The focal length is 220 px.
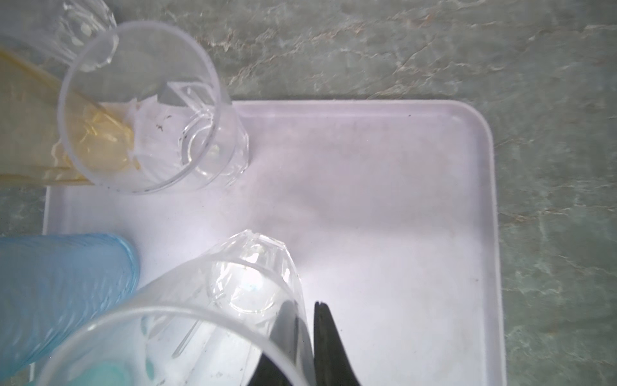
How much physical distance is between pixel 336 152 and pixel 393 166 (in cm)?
5.2

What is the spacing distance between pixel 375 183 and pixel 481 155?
91 millimetres

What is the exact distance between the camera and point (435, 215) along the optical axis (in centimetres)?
18.7

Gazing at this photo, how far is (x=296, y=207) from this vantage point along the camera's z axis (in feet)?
0.628

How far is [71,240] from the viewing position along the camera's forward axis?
153 mm

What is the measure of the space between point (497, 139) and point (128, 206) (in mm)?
338

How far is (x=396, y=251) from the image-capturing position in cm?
18.6

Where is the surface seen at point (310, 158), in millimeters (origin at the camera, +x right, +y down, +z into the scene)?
(8, -28, 194)

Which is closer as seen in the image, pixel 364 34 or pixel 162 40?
pixel 162 40

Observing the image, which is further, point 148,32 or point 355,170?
point 355,170

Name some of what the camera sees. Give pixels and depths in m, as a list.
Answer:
- lavender tray [384, 200]: 0.189 m

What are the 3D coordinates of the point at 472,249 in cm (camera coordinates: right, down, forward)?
(14.6, 4.6, 18.4)

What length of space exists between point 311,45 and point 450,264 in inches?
8.72

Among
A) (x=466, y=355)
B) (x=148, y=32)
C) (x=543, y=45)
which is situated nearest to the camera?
(x=148, y=32)

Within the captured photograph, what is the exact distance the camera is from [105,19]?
21.3 centimetres

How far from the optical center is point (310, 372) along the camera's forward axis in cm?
6.8

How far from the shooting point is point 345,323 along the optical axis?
0.183m

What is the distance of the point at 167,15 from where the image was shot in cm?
21.2
